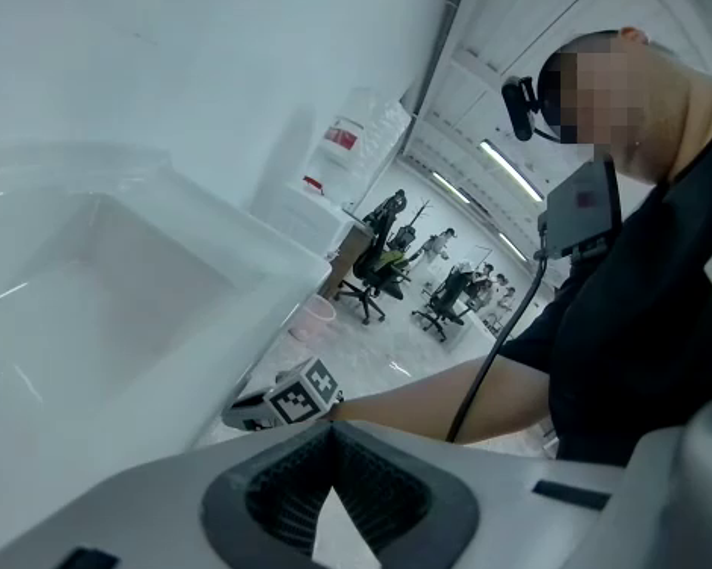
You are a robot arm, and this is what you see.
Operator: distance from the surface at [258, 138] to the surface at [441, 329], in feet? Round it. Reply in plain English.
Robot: The distance separating the surface at [258, 138] and the surface at [441, 329] is roughly 12 ft.
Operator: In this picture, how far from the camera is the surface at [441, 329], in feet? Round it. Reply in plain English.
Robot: Looking through the camera, the surface at [441, 329] is about 12 ft away.
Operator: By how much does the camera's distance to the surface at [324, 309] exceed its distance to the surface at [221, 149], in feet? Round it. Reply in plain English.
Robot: Depth-wise, the surface at [324, 309] exceeds the surface at [221, 149] by 3 ft.
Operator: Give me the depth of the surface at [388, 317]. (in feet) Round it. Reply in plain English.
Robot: The distance from the camera to the surface at [388, 317] is 10 ft.
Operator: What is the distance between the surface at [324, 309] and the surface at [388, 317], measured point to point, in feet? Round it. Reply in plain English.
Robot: distance from the surface at [324, 309] to the surface at [388, 317] is roughly 5 ft
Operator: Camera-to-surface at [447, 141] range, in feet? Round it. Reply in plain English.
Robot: From the lens, the surface at [447, 141] is about 13 ft away.
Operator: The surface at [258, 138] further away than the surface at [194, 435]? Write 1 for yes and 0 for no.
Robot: 1
